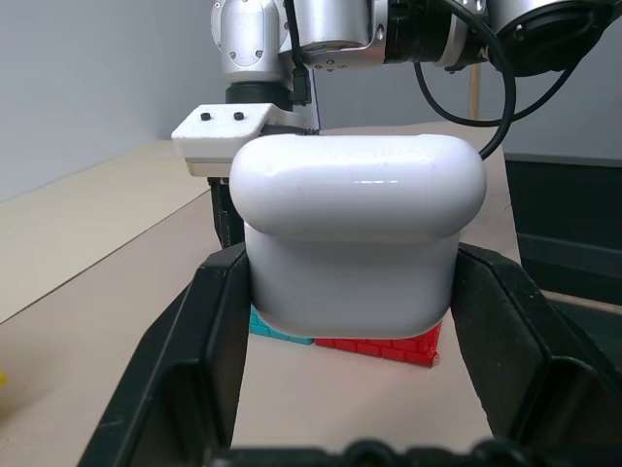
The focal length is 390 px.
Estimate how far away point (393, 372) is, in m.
0.20
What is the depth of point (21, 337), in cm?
27.6
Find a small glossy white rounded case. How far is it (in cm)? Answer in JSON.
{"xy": [355, 219], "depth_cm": 7.4}
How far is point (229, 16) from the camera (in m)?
0.25
